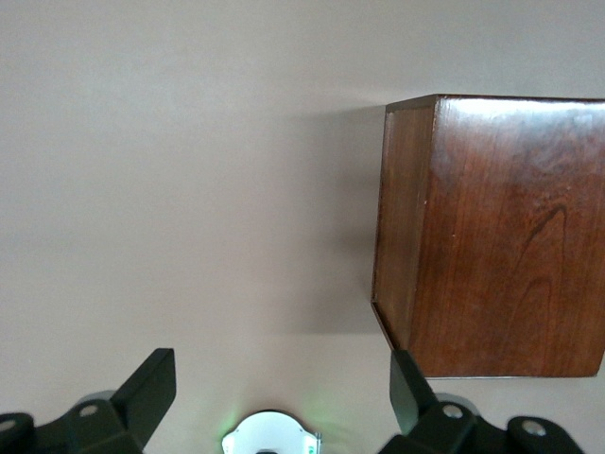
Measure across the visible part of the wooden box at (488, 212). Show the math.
True size ~ 34.1 cm
Edge pixels: (488, 96), (488, 375)
Size in the image = 375 - 96 = 279 px
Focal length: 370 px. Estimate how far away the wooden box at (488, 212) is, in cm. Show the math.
Distance from the camera = focal length * true size / size in the image = 370 * 34.1 / 279 = 45.2 cm
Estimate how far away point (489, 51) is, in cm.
56.5
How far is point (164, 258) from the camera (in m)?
0.638
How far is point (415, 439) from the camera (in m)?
0.089
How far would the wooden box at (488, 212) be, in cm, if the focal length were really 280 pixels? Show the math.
Distance from the camera = focal length * true size / size in the image = 280 * 34.1 / 279 = 34.2 cm
